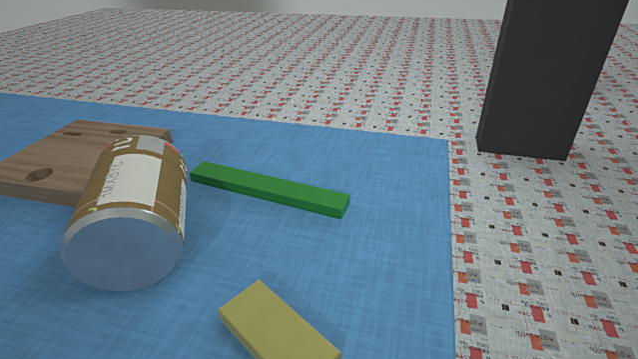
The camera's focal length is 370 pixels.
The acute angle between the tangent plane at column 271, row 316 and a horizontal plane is 0 degrees.
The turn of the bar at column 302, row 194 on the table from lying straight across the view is 23 degrees.
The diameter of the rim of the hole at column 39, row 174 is 0.9 inches.
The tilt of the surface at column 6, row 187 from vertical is 1 degree.
